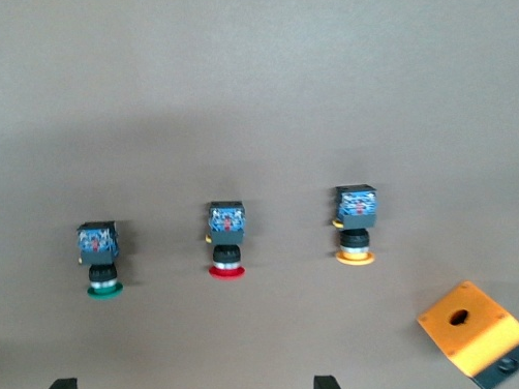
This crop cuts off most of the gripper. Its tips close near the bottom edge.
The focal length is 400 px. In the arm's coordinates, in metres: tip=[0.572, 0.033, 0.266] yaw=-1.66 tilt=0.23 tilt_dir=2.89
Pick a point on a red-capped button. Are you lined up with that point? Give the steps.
Red-capped button: pixel (225, 242)
Spot straight below the gripper: (217, 214)
Offset right in the image: about 0.009 m
Offset up in the image: about -0.028 m
Image right, in the arm's axes = (cos(yaw), sin(yaw)) = (cos(-1.66), sin(-1.66)) = (-0.089, -0.996)
Image up, in the arm's axes = (-sin(yaw), cos(yaw)) = (0.996, -0.089)
Move = offset right * image right + offset up * image up = 0.009 * (-0.089, -0.996) + (-0.028) * (0.996, -0.089) = (-0.029, -0.006) m
New position = tip + move = (0.572, 0.033) + (-0.029, -0.006) = (0.543, 0.027) m
Length of the move = sqrt((-0.029)^2 + (-0.006)^2) = 0.030 m
Lined up (within 0.02 m)? 0.030 >= 0.02, so no
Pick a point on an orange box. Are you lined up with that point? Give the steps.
Orange box: pixel (479, 335)
Spot straight below the gripper: (217, 214)
Offset right in the image: about 0.257 m
Offset up in the image: about -0.114 m
Image right, in the arm's axes = (cos(yaw), sin(yaw)) = (cos(-1.66), sin(-1.66)) = (-0.089, -0.996)
Image up, in the arm's axes = (-sin(yaw), cos(yaw)) = (0.996, -0.089)
Move = offset right * image right + offset up * image up = 0.257 * (-0.089, -0.996) + (-0.114) * (0.996, -0.089) = (-0.136, -0.246) m
New position = tip + move = (0.572, 0.033) + (-0.136, -0.246) = (0.436, -0.213) m
Length of the move = sqrt((-0.136)^2 + (-0.246)^2) = 0.281 m
Lined up (within 0.02 m)? 0.281 >= 0.02, so no
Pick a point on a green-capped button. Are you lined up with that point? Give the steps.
Green-capped button: pixel (102, 261)
Spot straight below the gripper: (217, 214)
Offset right in the image: about -0.118 m
Offset up in the image: about -0.048 m
Image right, in the arm's axes = (cos(yaw), sin(yaw)) = (cos(-1.66), sin(-1.66)) = (-0.089, -0.996)
Image up, in the arm's axes = (-sin(yaw), cos(yaw)) = (0.996, -0.089)
Move = offset right * image right + offset up * image up = -0.118 * (-0.089, -0.996) + (-0.048) * (0.996, -0.089) = (-0.037, 0.122) m
New position = tip + move = (0.572, 0.033) + (-0.037, 0.122) = (0.535, 0.155) m
Length of the move = sqrt((-0.037)^2 + 0.122^2) = 0.127 m
Lined up (within 0.02 m)? 0.127 >= 0.02, so no
